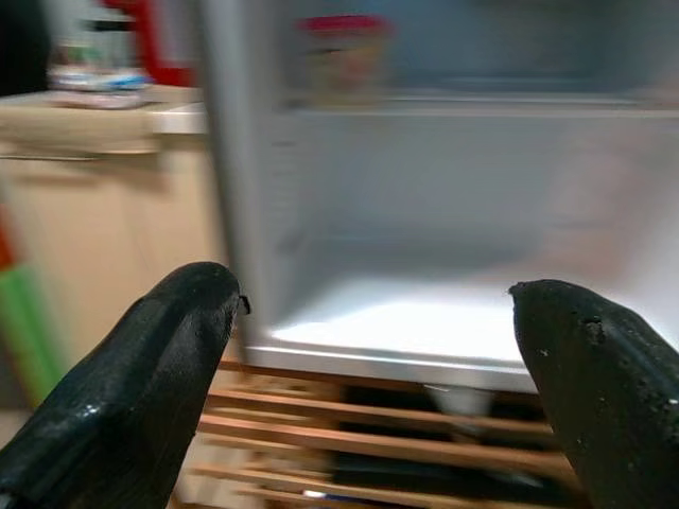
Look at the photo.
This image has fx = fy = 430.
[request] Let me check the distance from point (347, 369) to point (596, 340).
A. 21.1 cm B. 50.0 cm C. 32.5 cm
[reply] C
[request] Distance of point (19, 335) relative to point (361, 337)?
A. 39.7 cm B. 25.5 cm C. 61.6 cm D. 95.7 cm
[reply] D
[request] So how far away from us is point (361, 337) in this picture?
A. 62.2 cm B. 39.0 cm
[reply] B
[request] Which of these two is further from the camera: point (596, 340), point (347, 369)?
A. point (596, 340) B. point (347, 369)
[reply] B
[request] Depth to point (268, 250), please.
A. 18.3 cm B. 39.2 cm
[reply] B
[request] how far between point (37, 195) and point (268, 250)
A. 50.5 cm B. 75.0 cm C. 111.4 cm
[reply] B
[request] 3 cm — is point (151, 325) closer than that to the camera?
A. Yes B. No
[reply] B
